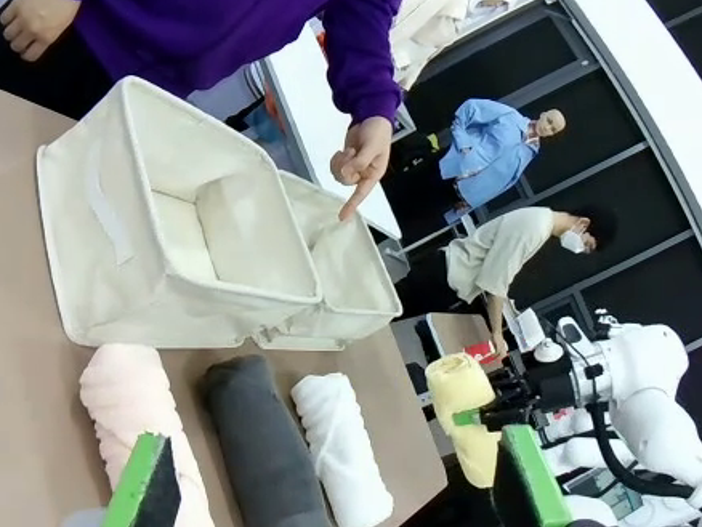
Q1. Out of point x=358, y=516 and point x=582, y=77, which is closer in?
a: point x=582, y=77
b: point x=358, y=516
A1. b

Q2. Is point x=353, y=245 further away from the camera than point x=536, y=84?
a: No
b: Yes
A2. a

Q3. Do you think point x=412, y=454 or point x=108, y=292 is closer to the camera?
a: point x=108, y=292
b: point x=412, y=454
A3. a

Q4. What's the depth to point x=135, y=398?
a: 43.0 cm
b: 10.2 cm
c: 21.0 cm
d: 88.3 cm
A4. a

